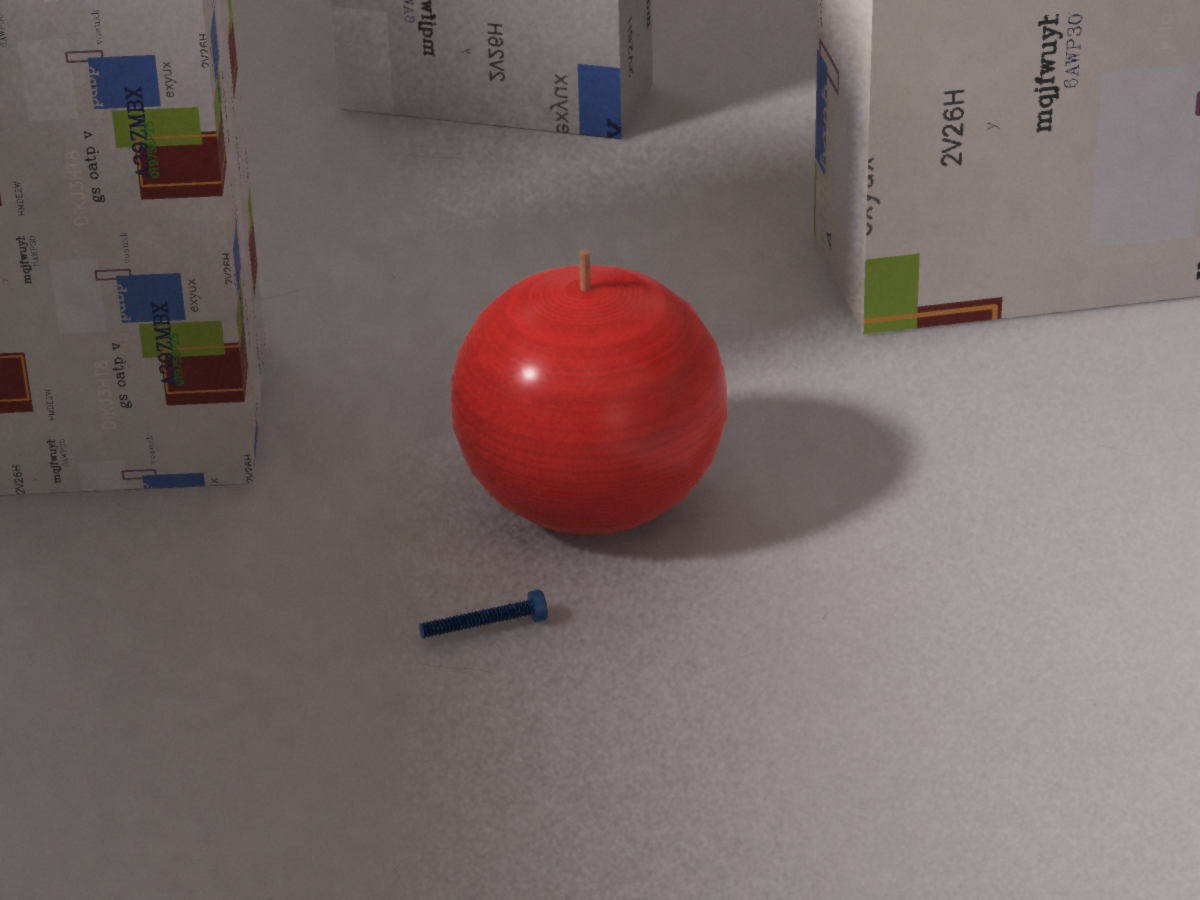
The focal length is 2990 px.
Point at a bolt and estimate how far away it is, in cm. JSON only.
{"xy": [489, 616], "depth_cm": 71.3}
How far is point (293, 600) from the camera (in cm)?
72.8
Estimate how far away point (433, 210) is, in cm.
89.0
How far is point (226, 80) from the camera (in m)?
0.747
